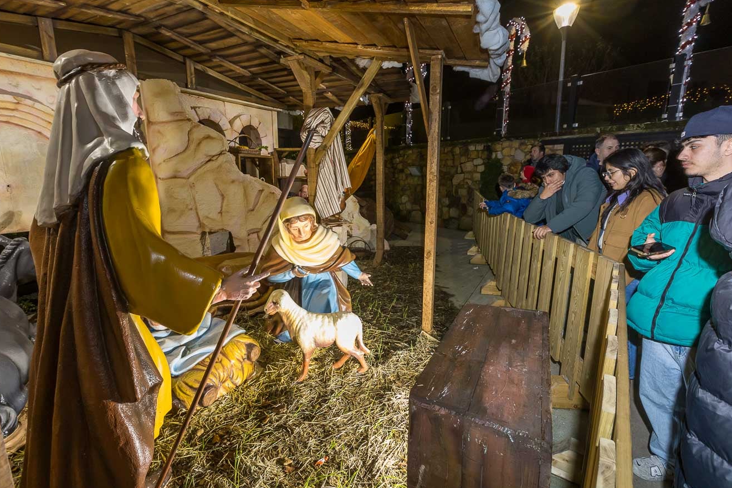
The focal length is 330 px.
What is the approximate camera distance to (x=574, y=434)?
260 cm

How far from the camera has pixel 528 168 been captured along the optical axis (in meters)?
5.99

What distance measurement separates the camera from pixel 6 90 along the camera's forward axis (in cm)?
397

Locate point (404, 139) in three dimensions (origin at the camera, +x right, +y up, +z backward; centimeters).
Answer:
(158, 437, -1384)

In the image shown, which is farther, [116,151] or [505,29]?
[505,29]

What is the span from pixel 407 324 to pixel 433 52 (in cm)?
328

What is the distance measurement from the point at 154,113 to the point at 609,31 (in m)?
19.3

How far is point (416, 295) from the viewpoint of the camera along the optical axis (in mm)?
5457

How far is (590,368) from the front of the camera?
8.79 ft

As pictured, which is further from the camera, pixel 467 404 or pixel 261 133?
pixel 261 133

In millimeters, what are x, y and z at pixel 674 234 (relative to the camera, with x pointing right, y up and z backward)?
(1959, 65, -2151)

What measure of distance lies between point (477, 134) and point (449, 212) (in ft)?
11.7

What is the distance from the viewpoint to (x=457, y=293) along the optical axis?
226 inches

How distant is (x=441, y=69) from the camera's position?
145 inches

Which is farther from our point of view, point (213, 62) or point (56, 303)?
point (213, 62)

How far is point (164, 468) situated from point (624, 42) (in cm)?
2092

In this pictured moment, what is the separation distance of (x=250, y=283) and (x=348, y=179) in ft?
13.7

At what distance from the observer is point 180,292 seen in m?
1.30

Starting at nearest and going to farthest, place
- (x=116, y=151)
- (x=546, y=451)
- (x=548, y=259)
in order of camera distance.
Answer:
(x=546, y=451), (x=116, y=151), (x=548, y=259)

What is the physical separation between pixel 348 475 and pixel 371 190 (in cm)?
1125

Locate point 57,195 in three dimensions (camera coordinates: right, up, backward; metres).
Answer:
(-1.28, 0.20, -1.34)

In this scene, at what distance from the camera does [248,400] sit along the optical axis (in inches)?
115

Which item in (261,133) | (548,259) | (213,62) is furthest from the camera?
(261,133)
